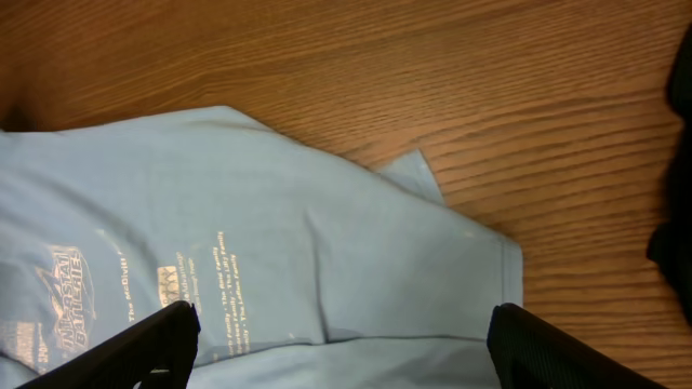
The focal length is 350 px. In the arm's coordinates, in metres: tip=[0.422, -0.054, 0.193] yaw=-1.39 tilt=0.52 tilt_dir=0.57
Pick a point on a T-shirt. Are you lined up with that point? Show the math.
T-shirt: pixel (344, 281)
Going straight down, the gripper lands at: (395, 247)
Offset right in the image ≈ -0.044 m
Offset up in the image ≈ -0.031 m
Image right, in the arm's axes = (cos(yaw), sin(yaw)) = (cos(-1.39), sin(-1.39)) = (0.180, -0.984)
Image up, in the arm's axes = (-sin(yaw), cos(yaw)) = (0.984, 0.180)
Move = offset right × image right + offset up × image up = -0.044 × (0.180, -0.984) + (-0.031) × (0.984, 0.180) = (-0.038, 0.038) m
New position = tip + move = (0.422, -0.054) + (-0.038, 0.038) = (0.384, -0.016) m
Distance to move = √((-0.038)² + 0.038²) = 0.054 m
Lined up (within 0.02 m)? 0.054 ≥ 0.02, so no
